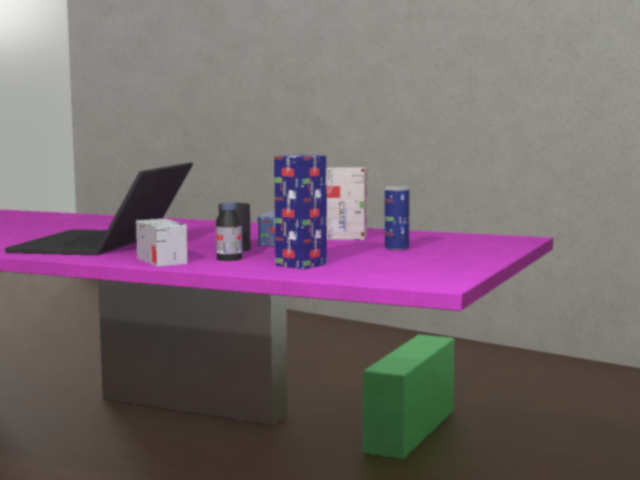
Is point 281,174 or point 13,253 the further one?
point 13,253

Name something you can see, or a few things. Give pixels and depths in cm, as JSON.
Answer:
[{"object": "bottle", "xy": [228, 233], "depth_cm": 188.9}]

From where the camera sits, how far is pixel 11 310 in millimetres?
5853

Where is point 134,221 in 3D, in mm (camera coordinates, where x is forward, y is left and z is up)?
(2079, 405, 40)

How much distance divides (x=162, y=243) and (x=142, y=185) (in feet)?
0.652

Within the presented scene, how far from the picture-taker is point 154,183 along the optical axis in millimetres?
2049

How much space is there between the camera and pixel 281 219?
5.943ft

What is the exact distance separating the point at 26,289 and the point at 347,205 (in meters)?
4.842

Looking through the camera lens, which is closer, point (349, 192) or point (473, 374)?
point (349, 192)

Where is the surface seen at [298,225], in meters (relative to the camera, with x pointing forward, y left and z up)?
(1.788, 0.040, 0.027)

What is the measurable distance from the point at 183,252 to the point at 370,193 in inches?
139.55

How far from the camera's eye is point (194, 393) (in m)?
3.834

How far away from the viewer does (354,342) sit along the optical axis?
5.000 meters

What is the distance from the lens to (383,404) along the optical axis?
3.336 metres

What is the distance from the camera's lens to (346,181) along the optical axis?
7.126ft

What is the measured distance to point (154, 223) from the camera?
1.879 meters

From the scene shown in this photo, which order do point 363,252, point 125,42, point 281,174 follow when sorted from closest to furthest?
point 281,174 < point 363,252 < point 125,42

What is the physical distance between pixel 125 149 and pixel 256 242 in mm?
4676
